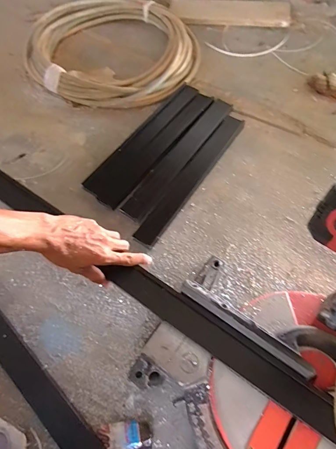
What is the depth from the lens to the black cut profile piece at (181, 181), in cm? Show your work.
Edge pixels: (234, 118), (140, 241)
Physical size across the view ~ 33.5 cm
Size in the image = sqrt((234 - 140)**2 + (241 - 118)**2) = 155 px
Focal length ~ 330 px
Distance from the camera = focal length * physical size / size in the image = 330 * 33.5 / 155 = 71.3 cm
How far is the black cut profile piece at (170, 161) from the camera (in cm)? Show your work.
Edge pixels: (225, 102), (130, 216)
Physical size across the view ~ 33.0 cm
Size in the image = sqrt((225 - 130)**2 + (216 - 102)**2) = 148 px
Distance from the camera = focal length * physical size / size in the image = 330 * 33.0 / 148 = 73.6 cm
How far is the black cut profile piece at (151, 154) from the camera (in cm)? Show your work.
Edge pixels: (201, 94), (103, 202)
Physical size across the view ~ 33.0 cm
Size in the image = sqrt((201 - 103)**2 + (202 - 94)**2) = 146 px
Distance from the camera = focal length * physical size / size in the image = 330 * 33.0 / 146 = 74.6 cm
